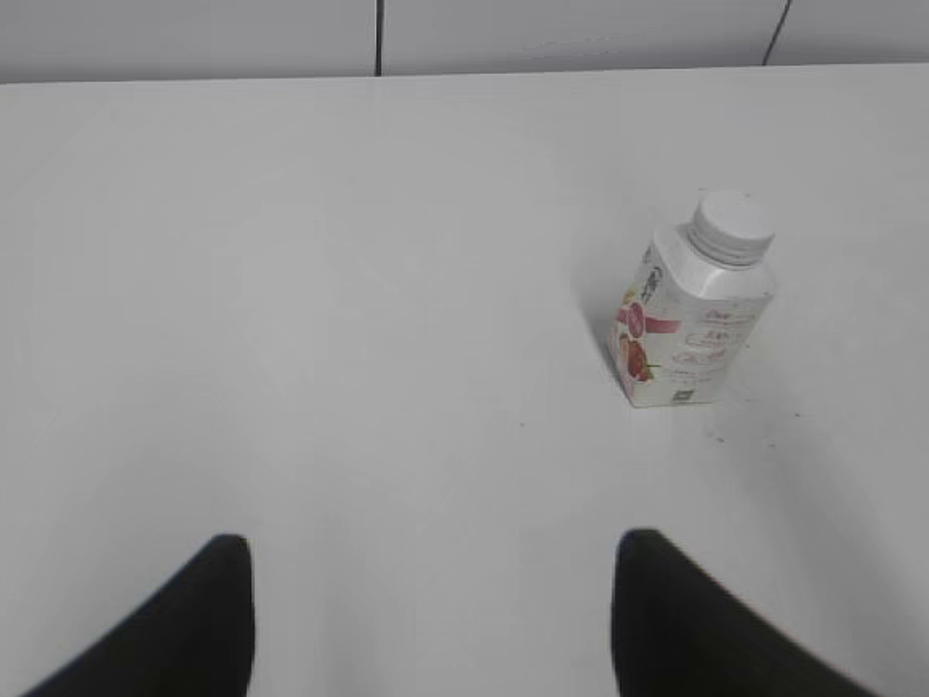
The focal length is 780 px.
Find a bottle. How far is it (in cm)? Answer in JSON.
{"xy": [689, 318], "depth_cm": 37.5}
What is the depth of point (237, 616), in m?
0.109
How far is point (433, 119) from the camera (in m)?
0.636
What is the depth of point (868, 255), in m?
0.547
